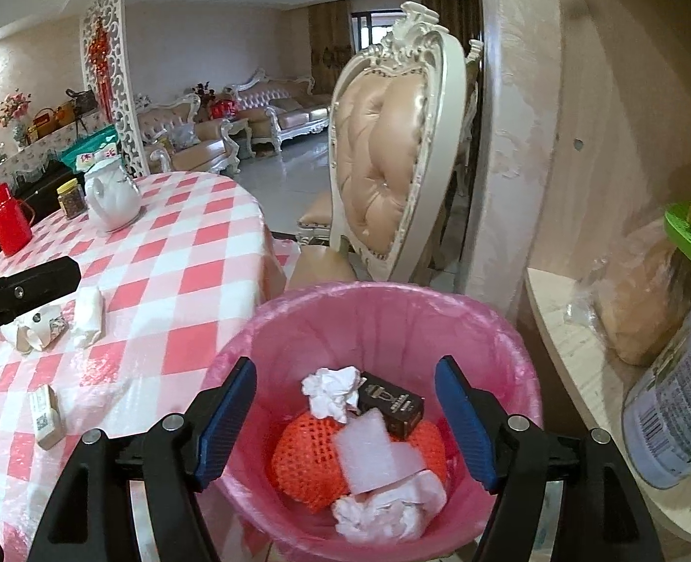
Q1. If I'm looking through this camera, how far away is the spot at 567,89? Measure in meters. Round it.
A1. About 0.16 m from the camera.

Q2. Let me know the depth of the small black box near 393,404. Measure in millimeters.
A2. Around 307 mm.

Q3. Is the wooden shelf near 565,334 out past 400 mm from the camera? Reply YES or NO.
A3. NO

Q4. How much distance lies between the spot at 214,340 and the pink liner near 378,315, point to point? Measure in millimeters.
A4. 162 mm or so.

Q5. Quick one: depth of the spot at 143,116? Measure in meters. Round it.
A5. About 2.37 m from the camera.

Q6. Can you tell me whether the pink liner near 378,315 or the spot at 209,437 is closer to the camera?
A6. That would be the spot at 209,437.

